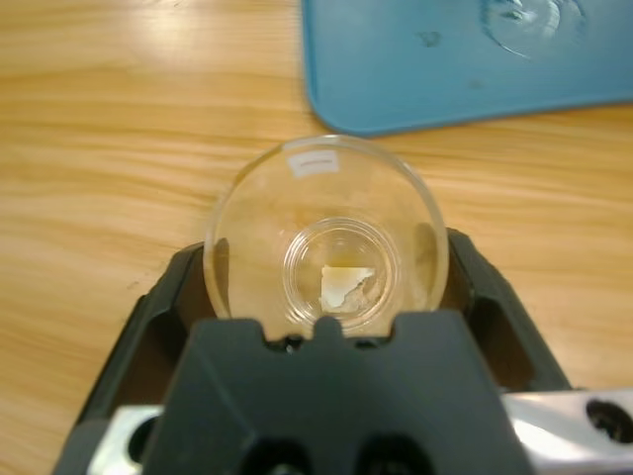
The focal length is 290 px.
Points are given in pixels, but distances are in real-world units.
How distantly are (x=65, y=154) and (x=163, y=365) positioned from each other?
0.216 meters

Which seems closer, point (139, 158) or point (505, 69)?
point (505, 69)

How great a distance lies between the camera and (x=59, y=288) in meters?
0.193

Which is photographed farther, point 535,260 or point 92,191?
point 92,191

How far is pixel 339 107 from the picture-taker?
181mm

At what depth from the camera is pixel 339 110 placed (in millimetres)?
181

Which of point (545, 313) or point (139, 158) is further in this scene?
point (139, 158)

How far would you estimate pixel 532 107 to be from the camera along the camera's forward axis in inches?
6.32

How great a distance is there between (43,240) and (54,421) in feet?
0.391

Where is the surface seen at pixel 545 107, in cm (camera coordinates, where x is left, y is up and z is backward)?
(-12.3, 8.2, -16.0)

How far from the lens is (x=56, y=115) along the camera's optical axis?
0.213m

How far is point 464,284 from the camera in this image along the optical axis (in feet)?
0.281

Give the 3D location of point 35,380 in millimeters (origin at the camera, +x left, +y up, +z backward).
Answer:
(189, -81, -187)

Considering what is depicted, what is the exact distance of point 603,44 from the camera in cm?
16.4

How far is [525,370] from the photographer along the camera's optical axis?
6.4 cm

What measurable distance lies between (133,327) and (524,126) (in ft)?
0.689

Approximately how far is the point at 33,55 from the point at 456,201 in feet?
1.130

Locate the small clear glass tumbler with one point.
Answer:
(325,242)
